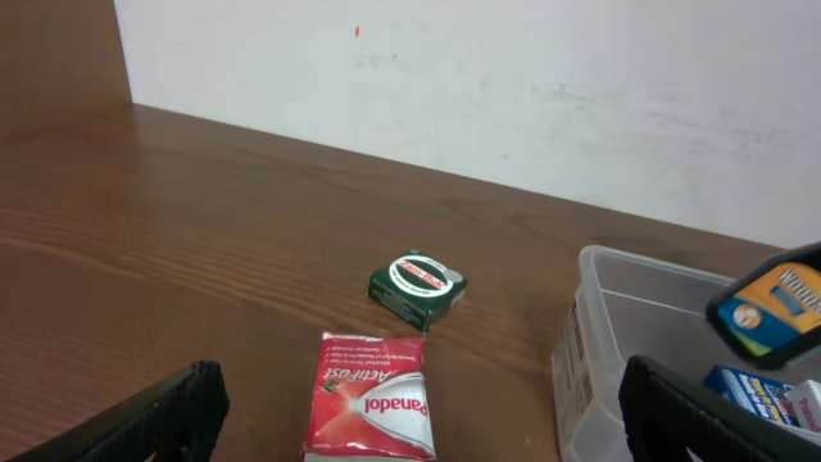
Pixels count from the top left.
For alignment with the blue box at x=757, y=392, is a left correction of the hand required?
Answer: no
Teleop check — nudging the hand 4 inches forward, would it still be short of the blue box at x=757, y=392?
Answer: yes
Need depth of the small green box at x=417, y=288 from the camera. (Unit: inches) A rough figure will do.
Answer: I'd say 13 inches.
